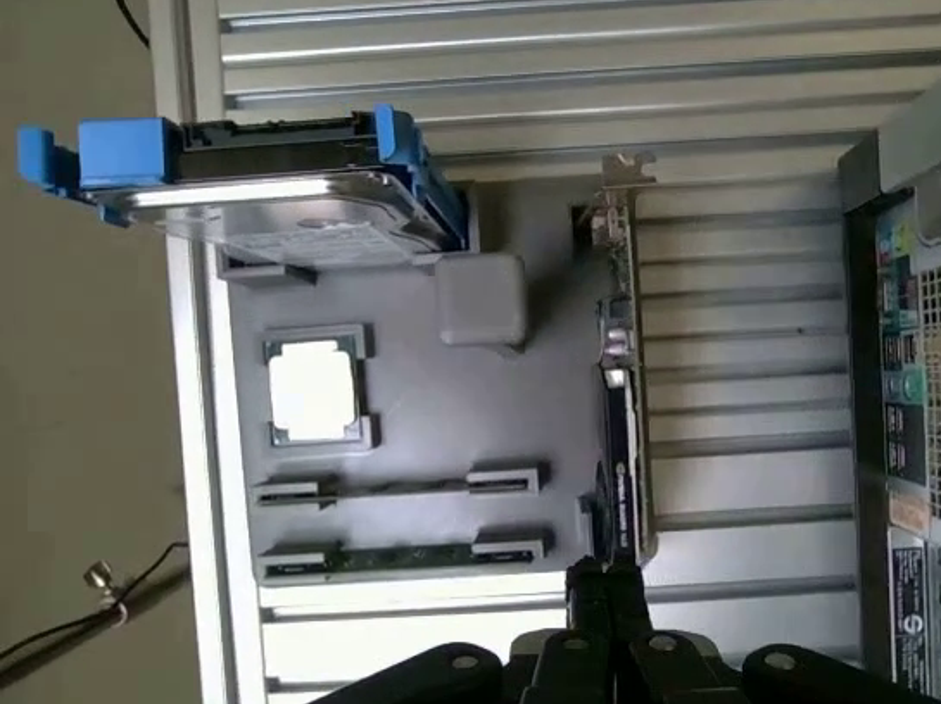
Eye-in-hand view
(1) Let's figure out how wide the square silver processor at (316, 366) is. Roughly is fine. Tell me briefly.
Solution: About 2 inches.
